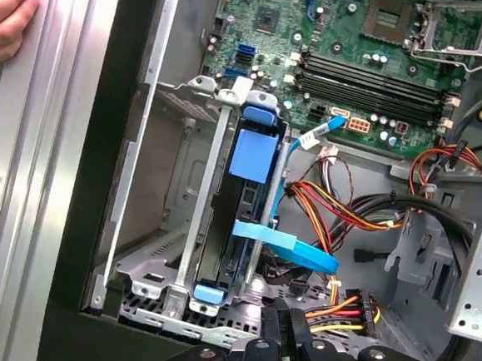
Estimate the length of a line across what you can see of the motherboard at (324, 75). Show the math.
True span: about 24.3 cm
Opposite edges: (211, 75), (466, 75)
Span in pixels = 466 - 211 = 255 px
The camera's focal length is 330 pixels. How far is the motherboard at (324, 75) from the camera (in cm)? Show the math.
Distance = focal length * true span / span in pixels = 330 * 24.3 / 255 = 31.4 cm
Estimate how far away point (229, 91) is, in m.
0.18
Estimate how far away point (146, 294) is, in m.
0.19
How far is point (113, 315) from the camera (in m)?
0.18
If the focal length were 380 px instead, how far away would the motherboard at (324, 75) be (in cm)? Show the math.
Distance = focal length * true span / span in pixels = 380 * 24.3 / 255 = 36.2 cm
